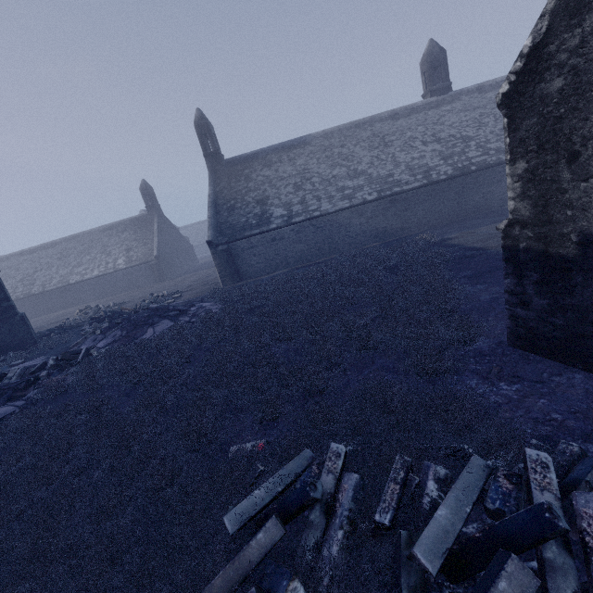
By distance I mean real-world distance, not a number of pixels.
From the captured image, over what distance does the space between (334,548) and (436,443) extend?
1.66 meters

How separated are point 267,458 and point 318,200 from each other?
736 inches

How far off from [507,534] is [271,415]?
3434mm

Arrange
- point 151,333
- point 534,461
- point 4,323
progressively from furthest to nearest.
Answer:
1. point 4,323
2. point 151,333
3. point 534,461

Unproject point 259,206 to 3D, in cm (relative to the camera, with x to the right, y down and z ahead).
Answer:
(-260, -643, 2109)

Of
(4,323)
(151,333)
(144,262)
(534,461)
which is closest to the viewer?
(534,461)

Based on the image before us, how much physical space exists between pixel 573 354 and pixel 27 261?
180 ft

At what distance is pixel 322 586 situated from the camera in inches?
98.1

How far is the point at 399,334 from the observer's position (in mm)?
6559

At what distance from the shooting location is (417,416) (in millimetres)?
3941

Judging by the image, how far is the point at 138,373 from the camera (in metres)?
8.64

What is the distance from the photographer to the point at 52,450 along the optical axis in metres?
5.50

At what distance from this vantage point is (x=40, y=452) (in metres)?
5.83

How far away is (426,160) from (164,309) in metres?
19.3

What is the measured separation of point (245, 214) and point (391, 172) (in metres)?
10.5

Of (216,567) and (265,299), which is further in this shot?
(265,299)

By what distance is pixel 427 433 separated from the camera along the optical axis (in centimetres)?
365

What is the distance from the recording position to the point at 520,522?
7.53 ft

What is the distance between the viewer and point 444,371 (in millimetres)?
5141

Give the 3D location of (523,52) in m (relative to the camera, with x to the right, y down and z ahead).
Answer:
(2.88, -3.09, 3.76)

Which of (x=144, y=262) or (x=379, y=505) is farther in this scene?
(x=144, y=262)

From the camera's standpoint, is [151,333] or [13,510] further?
[151,333]

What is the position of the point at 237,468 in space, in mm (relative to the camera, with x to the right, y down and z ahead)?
(-771, 2252, 3885)
